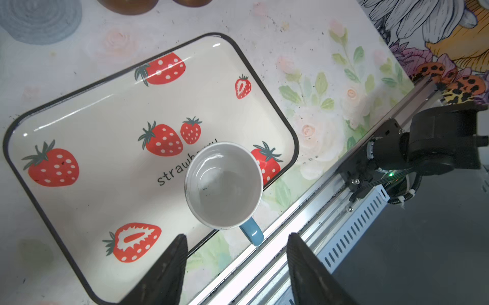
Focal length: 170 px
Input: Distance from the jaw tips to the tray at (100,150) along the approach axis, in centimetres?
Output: 15.8
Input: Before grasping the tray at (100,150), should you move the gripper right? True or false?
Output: False.
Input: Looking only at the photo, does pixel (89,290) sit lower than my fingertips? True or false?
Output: True.
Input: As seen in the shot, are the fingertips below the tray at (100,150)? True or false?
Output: True.
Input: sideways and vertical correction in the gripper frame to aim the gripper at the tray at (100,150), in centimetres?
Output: 19.3 left and 2.7 down
